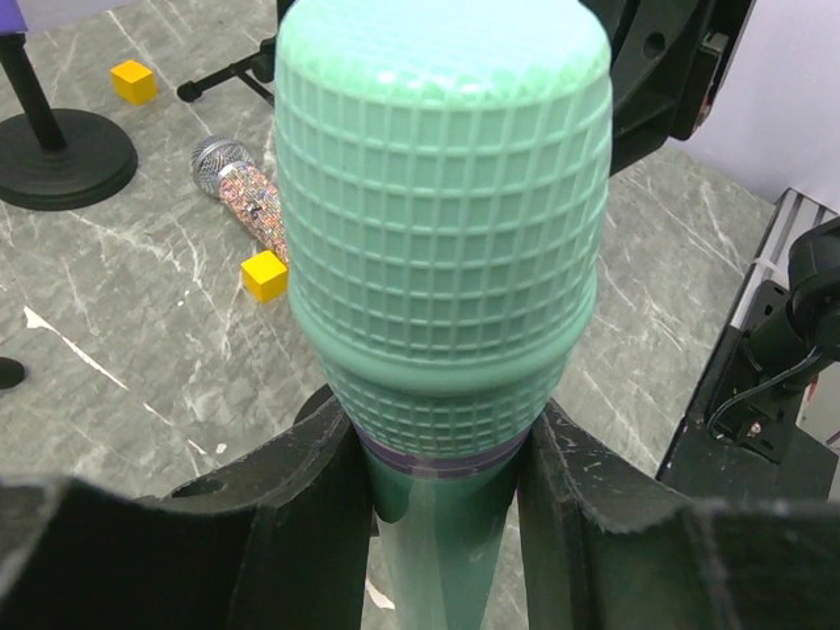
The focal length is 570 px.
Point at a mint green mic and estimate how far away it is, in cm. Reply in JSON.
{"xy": [444, 97], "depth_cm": 5.1}
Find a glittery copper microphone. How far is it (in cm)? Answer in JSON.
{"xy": [229, 177], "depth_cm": 44.9}
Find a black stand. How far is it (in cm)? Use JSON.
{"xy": [54, 154], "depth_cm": 44.8}
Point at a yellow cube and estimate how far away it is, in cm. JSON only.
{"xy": [131, 78], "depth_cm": 51.1}
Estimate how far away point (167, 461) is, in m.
0.355
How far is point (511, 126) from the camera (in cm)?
5.3
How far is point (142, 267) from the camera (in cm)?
43.0
